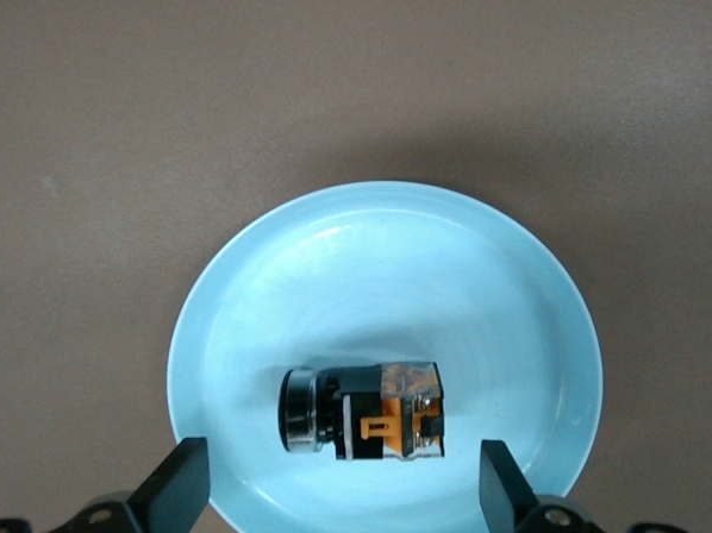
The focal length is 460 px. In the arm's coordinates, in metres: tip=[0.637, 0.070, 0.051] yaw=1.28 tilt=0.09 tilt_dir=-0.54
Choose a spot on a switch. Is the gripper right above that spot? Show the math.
Switch: pixel (368, 411)
Spot straight below the gripper: (347, 442)
Error right in the image ≈ 0.008 m
Error up in the image ≈ 0.012 m
Image right, in the arm's axes = (cos(yaw), sin(yaw)) = (cos(1.28), sin(1.28)) = (0.287, 0.958)
Image up, in the arm's axes = (-sin(yaw), cos(yaw)) = (-0.958, 0.287)
Move = error right · image right + error up · image up = 0.008 · (0.287, 0.958) + 0.012 · (-0.958, 0.287) = (-0.009, 0.011) m
Target = tip + move = (0.637, 0.070) + (-0.009, 0.011) = (0.628, 0.081) m
Length of the move = √((-0.009)² + 0.011²) = 0.014 m
Lined up (within 0.02 m)? 0.014 < 0.02, so yes
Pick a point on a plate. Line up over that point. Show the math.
Plate: pixel (381, 261)
Spot straight below the gripper: (347, 442)
Error right in the image ≈ 0.014 m
Error up in the image ≈ 0.068 m
Image right, in the arm's axes = (cos(yaw), sin(yaw)) = (cos(1.28), sin(1.28)) = (0.287, 0.958)
Image up, in the arm's axes = (-sin(yaw), cos(yaw)) = (-0.958, 0.287)
Move = error right · image right + error up · image up = 0.014 · (0.287, 0.958) + 0.068 · (-0.958, 0.287) = (-0.061, 0.033) m
Target = tip + move = (0.637, 0.070) + (-0.061, 0.033) = (0.576, 0.103) m
Length of the move = √((-0.061)² + 0.033²) = 0.069 m
Lined up before moving (within 0.02 m)? 0.069 ≥ 0.02, so no
